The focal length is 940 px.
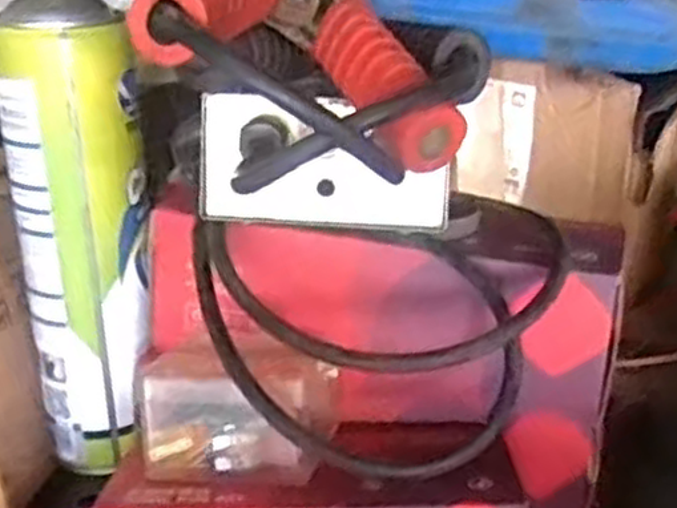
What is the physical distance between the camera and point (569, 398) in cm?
43.5

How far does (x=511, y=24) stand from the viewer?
0.639 metres

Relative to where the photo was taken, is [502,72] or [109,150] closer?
[109,150]

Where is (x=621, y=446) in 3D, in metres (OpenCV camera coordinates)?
(0.229, 0.155, 0.740)

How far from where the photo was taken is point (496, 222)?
0.465 meters

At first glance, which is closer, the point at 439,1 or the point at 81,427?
the point at 81,427

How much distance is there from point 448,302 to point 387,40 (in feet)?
0.422

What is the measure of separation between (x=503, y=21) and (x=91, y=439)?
1.244ft

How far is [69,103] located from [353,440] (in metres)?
0.205

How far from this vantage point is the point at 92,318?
48.2 centimetres

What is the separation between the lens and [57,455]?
1.700 ft

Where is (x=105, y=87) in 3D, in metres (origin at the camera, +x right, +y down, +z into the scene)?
(-0.109, -0.079, 0.451)

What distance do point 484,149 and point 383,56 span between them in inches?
15.93

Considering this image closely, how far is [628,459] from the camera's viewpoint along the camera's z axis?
739 mm

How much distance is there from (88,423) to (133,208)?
12.0cm

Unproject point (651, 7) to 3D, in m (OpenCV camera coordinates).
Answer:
(0.211, -0.167, 0.621)

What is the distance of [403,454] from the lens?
44.3 centimetres

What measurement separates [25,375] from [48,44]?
0.596 ft

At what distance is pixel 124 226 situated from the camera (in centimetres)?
47.8

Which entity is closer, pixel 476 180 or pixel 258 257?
pixel 258 257

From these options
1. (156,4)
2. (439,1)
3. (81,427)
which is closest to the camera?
(156,4)

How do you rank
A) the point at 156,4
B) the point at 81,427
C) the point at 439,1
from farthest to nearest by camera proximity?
the point at 439,1, the point at 81,427, the point at 156,4

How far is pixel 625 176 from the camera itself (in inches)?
27.20
